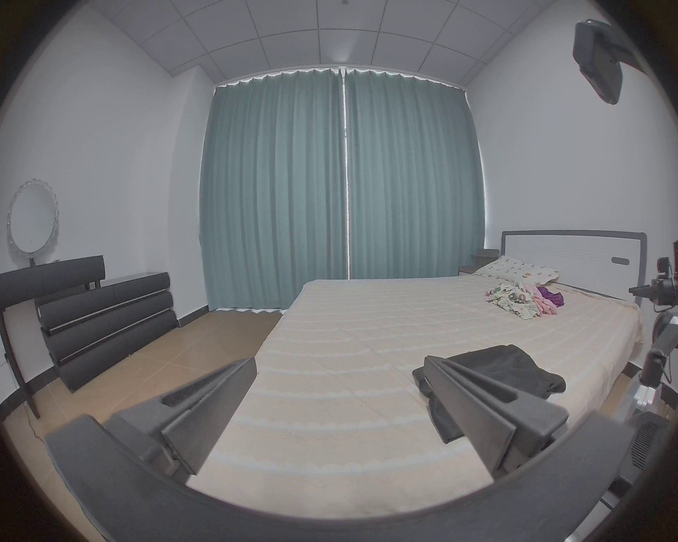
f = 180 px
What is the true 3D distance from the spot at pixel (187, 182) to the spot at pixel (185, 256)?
Around 0.78 meters.
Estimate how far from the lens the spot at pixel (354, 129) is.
Around 1.64 meters.
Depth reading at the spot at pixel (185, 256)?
Around 1.54 meters.
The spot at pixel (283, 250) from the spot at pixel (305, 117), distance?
Around 1.48 meters.
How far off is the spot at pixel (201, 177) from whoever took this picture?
Around 1.67 meters.
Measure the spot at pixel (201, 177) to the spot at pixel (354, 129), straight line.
Around 1.80 meters.
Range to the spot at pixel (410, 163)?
Around 1.72 meters.
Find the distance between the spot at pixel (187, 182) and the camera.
Around 1.48 meters.
